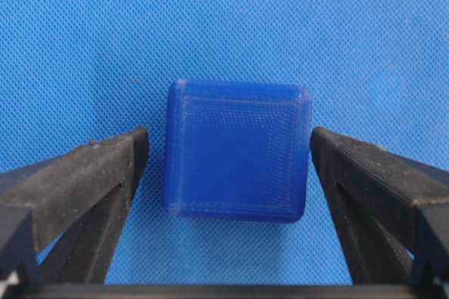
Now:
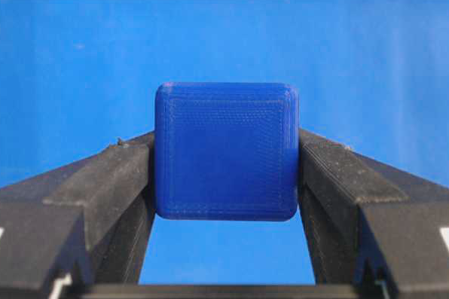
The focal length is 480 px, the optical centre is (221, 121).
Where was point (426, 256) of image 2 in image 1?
on the gripper
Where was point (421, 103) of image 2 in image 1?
out of view
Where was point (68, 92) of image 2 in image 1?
out of view
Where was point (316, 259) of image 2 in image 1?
on the gripper
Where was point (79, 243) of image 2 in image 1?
on the gripper
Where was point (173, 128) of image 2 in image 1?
moved
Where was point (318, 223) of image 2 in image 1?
on the gripper
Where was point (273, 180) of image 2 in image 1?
moved
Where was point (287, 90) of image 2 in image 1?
moved
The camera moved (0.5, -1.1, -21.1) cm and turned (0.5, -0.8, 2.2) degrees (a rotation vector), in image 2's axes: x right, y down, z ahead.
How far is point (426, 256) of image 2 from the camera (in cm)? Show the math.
Match in image 1: it moves with the camera, so can't triangulate
Depth ≈ 8.5 cm
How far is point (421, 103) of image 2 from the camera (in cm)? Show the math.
Match in image 1: out of view, so can't triangulate
Depth ≈ 37.8 cm
